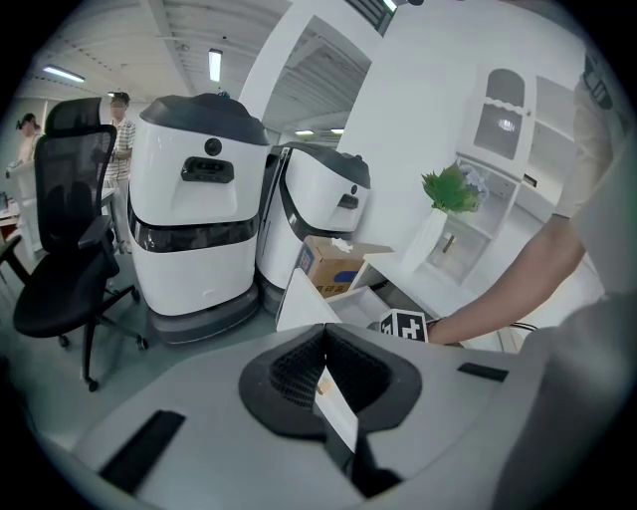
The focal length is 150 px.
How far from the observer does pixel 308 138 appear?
4.24 m

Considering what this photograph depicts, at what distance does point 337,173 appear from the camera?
2.144 feet

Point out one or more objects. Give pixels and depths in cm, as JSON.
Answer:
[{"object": "open drawer", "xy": [309, 305], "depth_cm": 26.1}]

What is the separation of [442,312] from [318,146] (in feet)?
2.71

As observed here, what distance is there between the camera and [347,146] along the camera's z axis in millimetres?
1186

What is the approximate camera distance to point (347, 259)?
0.56 meters

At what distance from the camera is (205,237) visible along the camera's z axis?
45.5 centimetres

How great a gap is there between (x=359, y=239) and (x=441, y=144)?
0.84 metres

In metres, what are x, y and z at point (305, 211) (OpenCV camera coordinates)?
(-0.074, -0.204, 0.711)

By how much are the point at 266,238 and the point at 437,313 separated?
85.7 cm

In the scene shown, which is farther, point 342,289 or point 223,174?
point 342,289

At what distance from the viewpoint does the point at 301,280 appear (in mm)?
275

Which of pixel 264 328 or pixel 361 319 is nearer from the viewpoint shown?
pixel 361 319

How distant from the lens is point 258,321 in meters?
0.86

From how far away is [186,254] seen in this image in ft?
1.39

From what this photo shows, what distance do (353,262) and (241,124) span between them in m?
0.64

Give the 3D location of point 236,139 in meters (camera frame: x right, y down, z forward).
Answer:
(-0.268, -0.363, 0.375)

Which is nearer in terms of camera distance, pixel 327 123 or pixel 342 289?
pixel 342 289
